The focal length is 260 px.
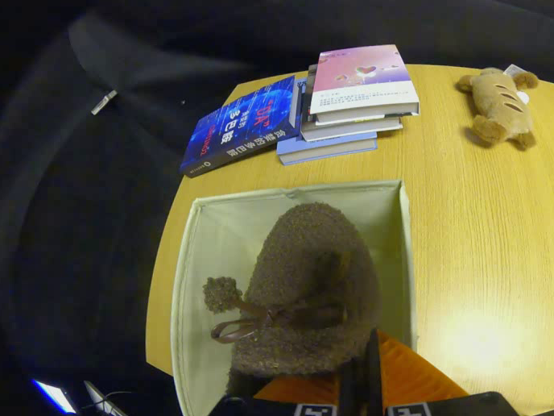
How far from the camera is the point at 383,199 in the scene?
19.4 cm

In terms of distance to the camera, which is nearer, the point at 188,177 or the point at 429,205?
the point at 429,205

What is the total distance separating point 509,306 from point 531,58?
2.391 feet

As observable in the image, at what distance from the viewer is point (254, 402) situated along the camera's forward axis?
64 mm

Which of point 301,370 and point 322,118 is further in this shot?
point 322,118

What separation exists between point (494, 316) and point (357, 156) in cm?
34.6

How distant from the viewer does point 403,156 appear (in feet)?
1.251

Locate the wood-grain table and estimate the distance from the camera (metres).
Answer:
(533, 251), 0.221 metres

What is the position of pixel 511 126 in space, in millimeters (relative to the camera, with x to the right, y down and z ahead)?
(342, -161, 271)

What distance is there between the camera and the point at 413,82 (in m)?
0.463

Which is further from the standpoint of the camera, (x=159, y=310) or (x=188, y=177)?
(x=188, y=177)

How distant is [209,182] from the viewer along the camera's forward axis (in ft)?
1.720

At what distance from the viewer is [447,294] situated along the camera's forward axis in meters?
0.258

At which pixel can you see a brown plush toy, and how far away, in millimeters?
(502, 106), 280 millimeters

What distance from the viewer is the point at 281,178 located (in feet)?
1.476

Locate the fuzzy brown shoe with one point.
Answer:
(312,293)

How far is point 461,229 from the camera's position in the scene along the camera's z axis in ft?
0.944

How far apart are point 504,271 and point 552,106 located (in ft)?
1.529

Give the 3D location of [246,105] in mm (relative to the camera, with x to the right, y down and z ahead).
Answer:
(-75, -234, 500)

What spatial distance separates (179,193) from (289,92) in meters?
0.324

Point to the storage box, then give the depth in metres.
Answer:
(196,251), 0.229 metres
